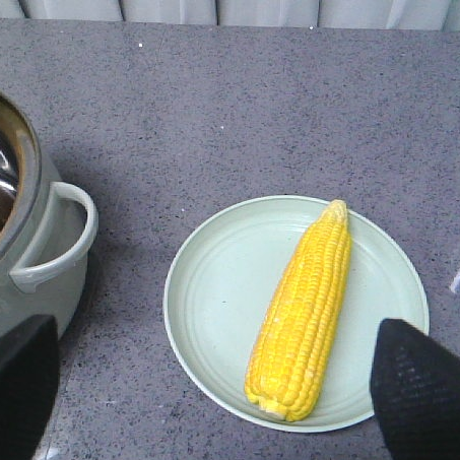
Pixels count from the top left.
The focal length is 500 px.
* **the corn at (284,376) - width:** 4.6cm.
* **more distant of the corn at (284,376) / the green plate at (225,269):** The green plate.
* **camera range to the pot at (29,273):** 28.7cm.
